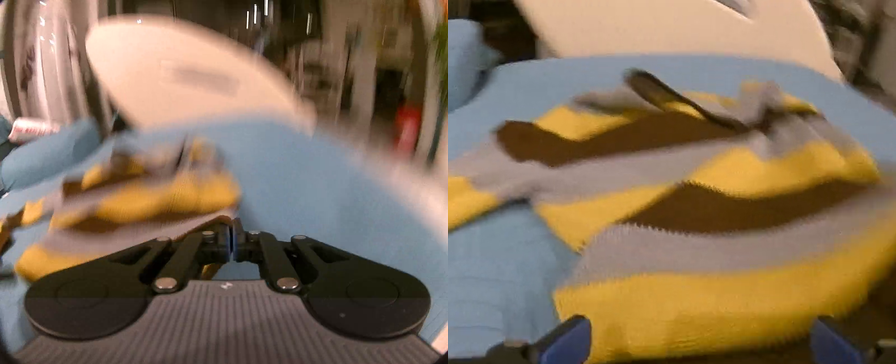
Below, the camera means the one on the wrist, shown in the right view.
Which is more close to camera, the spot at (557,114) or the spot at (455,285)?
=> the spot at (455,285)
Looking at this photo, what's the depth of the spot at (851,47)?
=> 305.7 cm
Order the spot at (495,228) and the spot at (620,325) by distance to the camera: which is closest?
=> the spot at (620,325)
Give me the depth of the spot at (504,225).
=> 32.2 cm
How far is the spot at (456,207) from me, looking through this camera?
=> 32.5 cm
